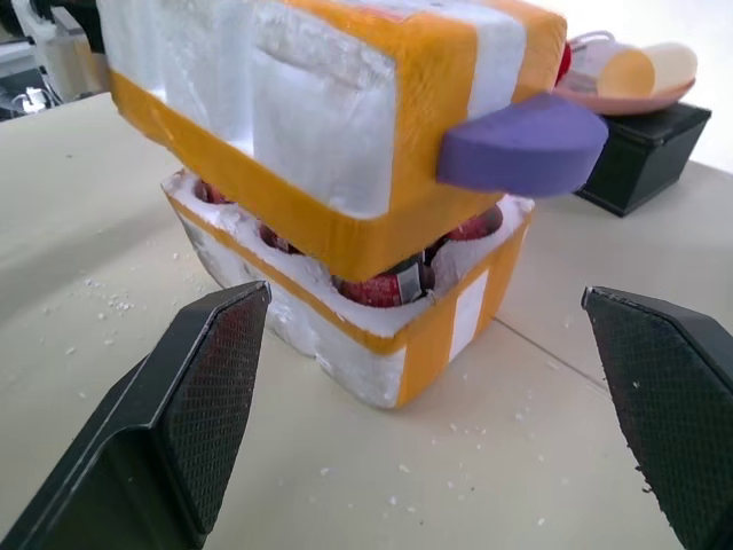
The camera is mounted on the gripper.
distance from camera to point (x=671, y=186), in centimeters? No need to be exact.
54 cm
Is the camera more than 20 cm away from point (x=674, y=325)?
No
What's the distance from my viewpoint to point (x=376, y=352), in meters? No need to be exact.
0.26 m
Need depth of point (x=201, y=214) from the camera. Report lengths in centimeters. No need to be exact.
32 cm
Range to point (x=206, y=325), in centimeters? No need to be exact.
7 cm
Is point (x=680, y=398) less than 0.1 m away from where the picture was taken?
Yes
